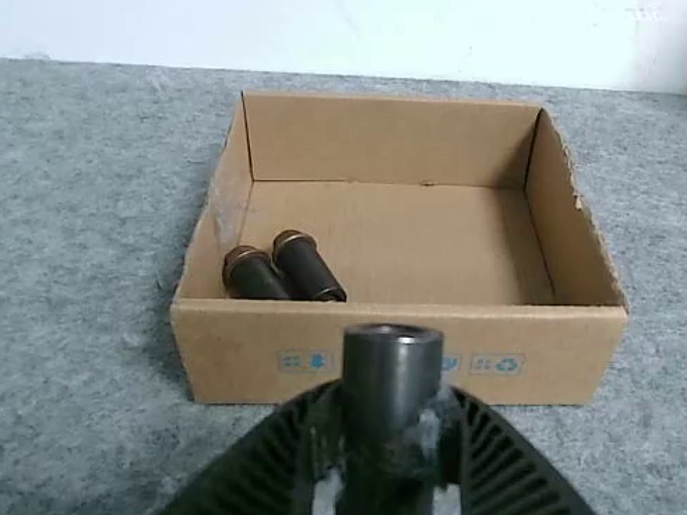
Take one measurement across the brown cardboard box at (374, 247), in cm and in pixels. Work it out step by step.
Real size ≈ 15.3 cm
Edges: (189, 247), (606, 247)
Size in the image = 606 - 189 = 417 px
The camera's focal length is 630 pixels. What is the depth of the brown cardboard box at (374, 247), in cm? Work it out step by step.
Depth = focal length * real size / size in the image = 630 * 15.3 / 417 = 23.1 cm
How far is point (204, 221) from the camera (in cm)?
23.5
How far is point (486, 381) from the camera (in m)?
0.230
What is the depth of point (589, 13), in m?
0.418
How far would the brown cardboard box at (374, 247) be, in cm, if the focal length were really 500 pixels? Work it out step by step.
Depth = focal length * real size / size in the image = 500 * 15.3 / 417 = 18.3 cm
